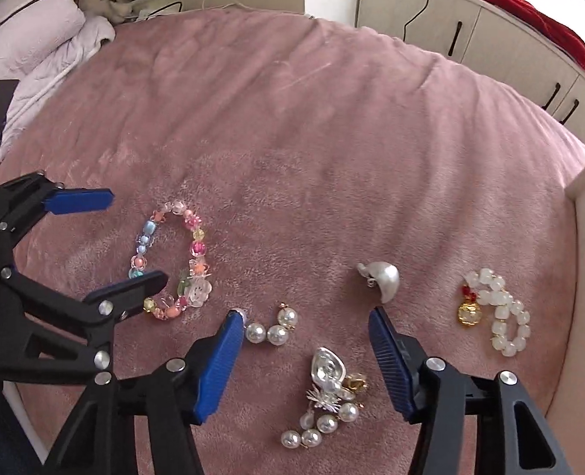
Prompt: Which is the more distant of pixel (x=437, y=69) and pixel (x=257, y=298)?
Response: Pixel (x=437, y=69).

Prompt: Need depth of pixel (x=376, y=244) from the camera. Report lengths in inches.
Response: 6.3 in.

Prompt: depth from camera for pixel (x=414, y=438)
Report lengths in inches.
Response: 4.2 in.

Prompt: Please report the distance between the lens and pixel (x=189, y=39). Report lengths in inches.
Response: 12.5 in.

